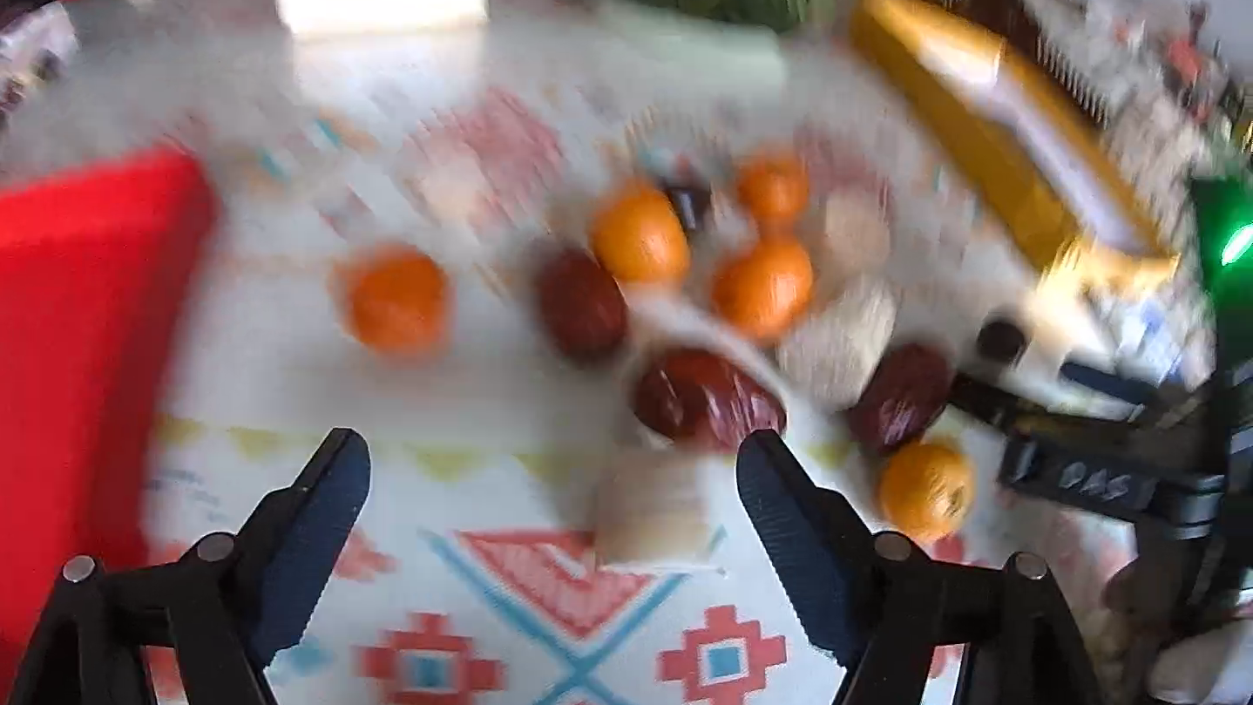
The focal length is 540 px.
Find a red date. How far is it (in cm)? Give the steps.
Location: (705, 399)
Edge pixels: (683, 444), (735, 364)
Size in the image = √((735 − 683)² + (444 − 364)²) = 95 px
Physical size ≈ 2.6 cm
Depth = focal length × physical size ÷ size in the image = 540 × 2.6 ÷ 95 = 14.8 cm
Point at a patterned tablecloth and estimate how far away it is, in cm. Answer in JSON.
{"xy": [574, 669], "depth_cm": 11.1}
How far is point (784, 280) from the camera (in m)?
0.157
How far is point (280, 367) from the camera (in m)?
0.158
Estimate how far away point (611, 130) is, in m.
0.250
